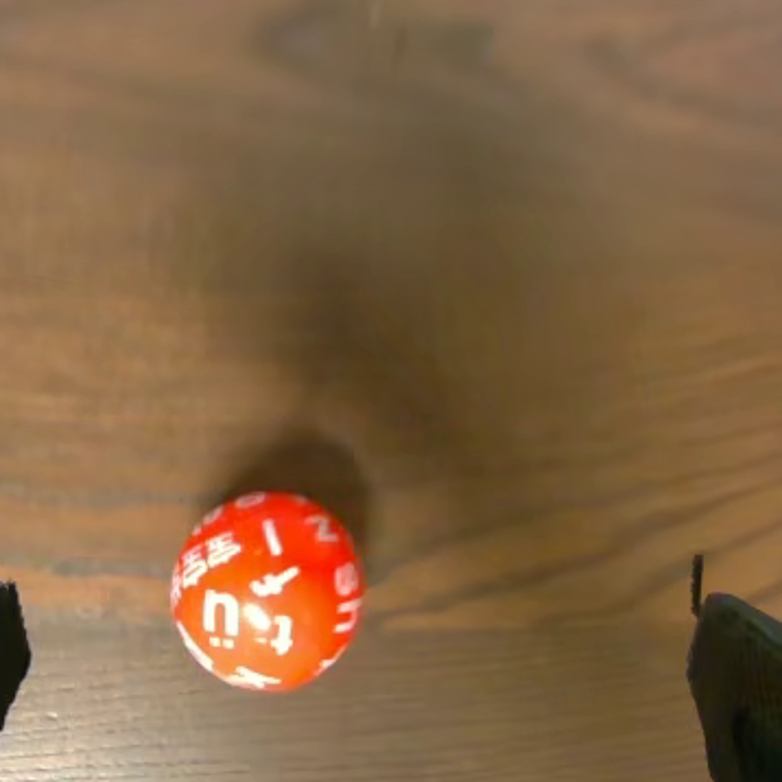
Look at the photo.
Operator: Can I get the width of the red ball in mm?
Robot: The real width of the red ball is roughly 59 millimeters.
